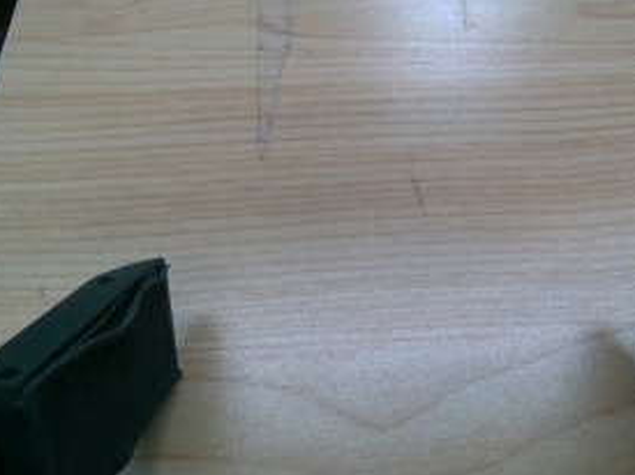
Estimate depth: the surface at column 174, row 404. about 98 mm
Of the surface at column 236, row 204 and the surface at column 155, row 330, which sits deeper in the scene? the surface at column 236, row 204
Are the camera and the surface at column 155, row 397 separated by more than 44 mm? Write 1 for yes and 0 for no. 1
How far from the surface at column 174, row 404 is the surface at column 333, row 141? about 69 mm
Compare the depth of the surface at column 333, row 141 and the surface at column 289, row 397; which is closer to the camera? the surface at column 289, row 397
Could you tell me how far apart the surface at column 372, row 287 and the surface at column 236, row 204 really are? about 38 mm
